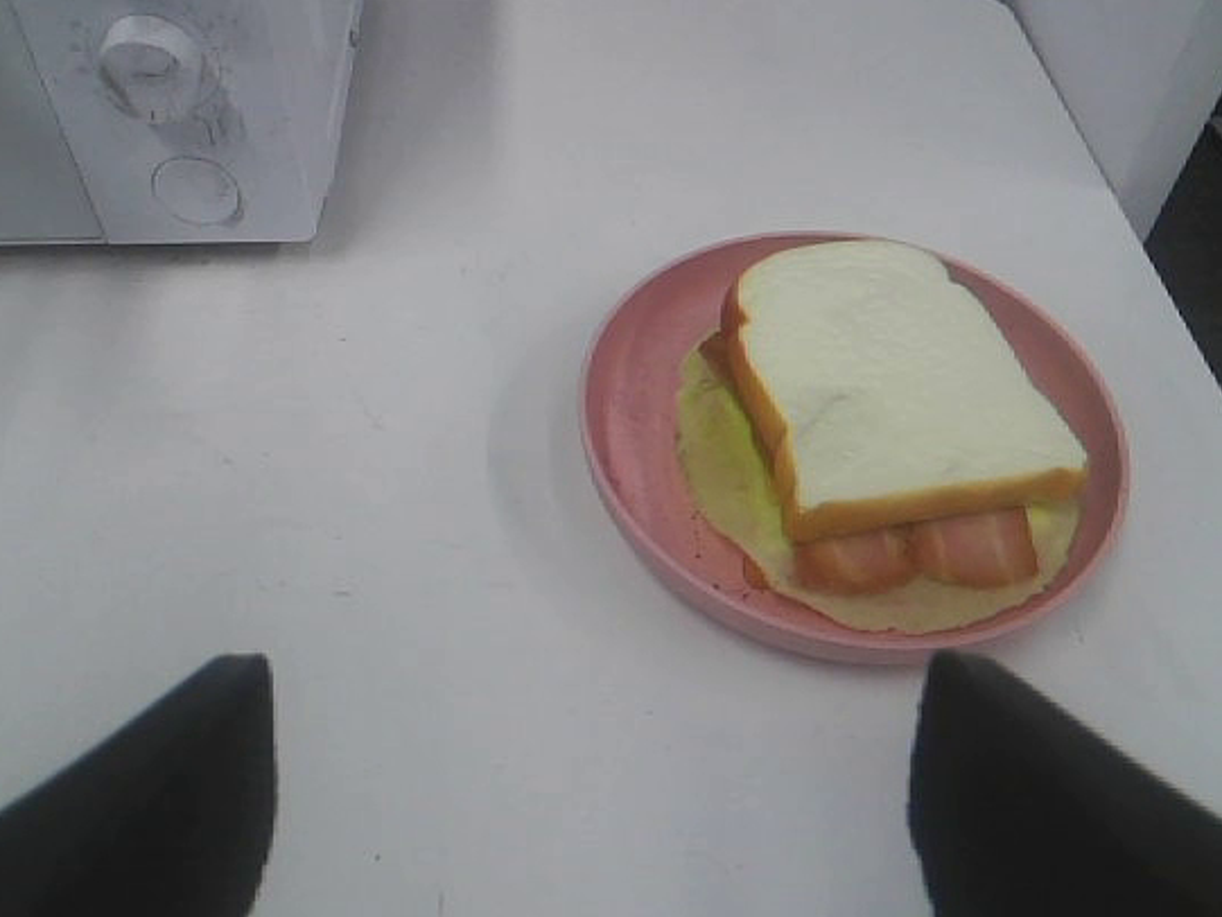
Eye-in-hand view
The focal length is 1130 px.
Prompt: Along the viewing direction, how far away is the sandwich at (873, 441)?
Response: 39.8cm

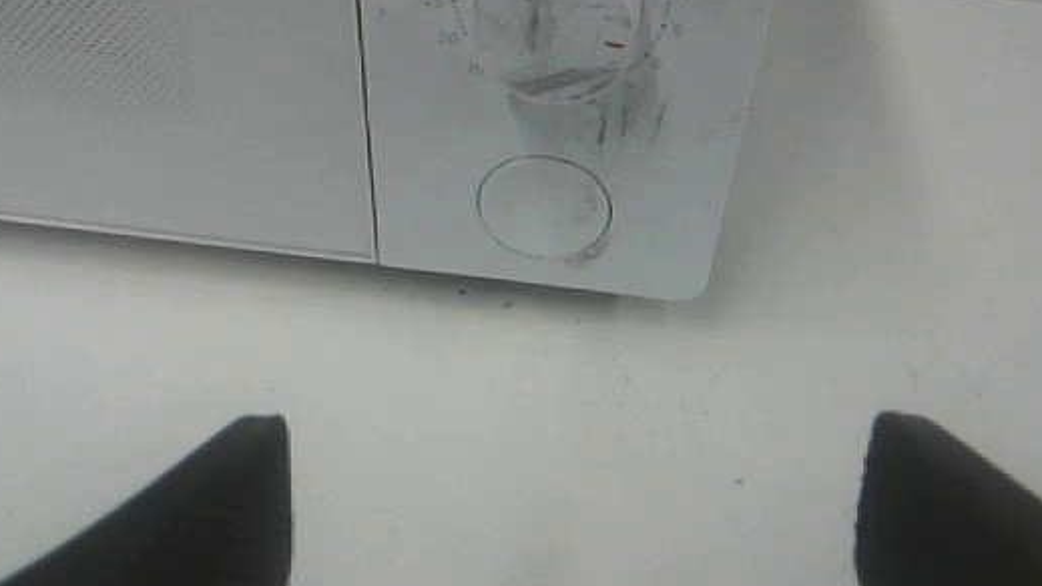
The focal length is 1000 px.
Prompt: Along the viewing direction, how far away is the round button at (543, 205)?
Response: 26.6cm

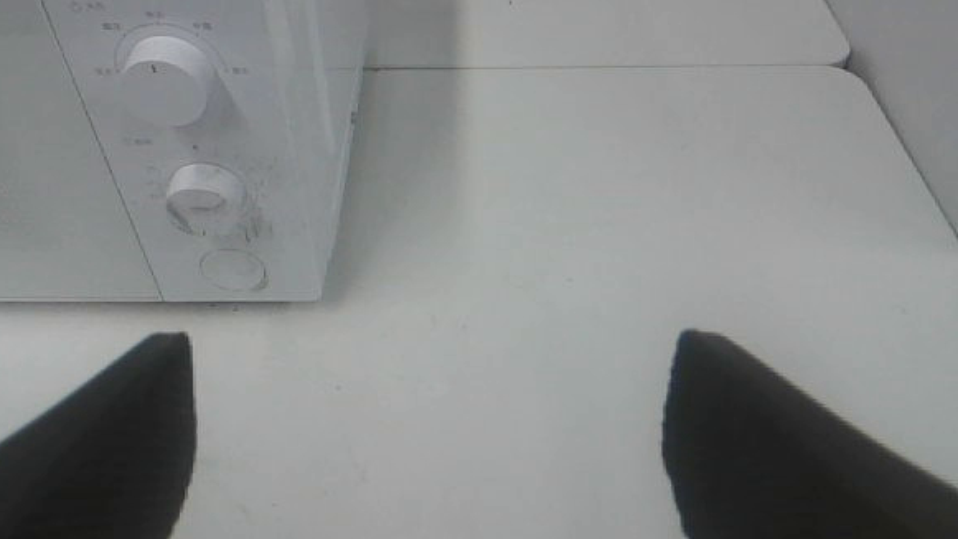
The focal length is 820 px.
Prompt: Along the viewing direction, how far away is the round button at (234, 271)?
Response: 45.6cm

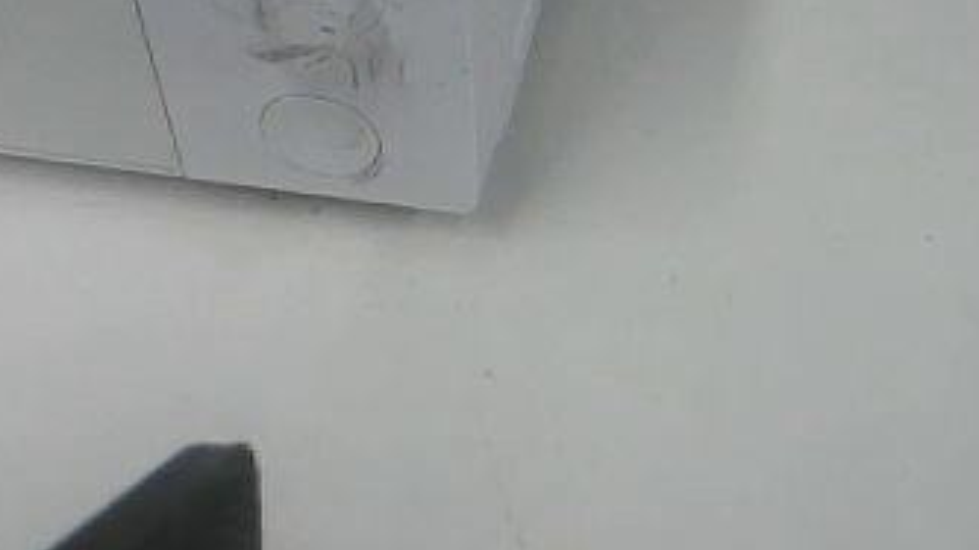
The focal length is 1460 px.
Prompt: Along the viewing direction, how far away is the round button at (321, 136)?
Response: 43.6cm

